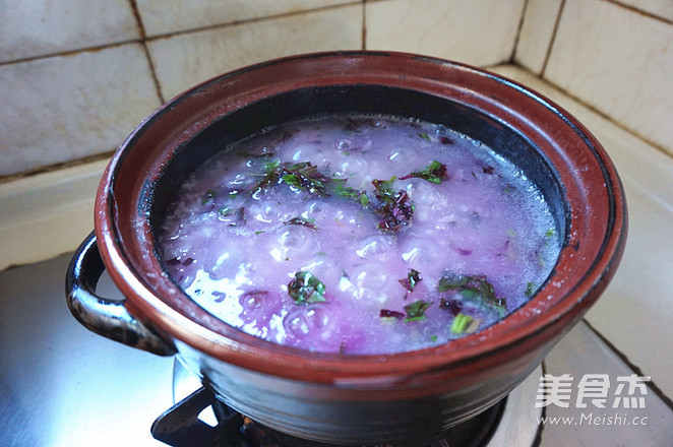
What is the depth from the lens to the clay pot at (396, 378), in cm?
22.5
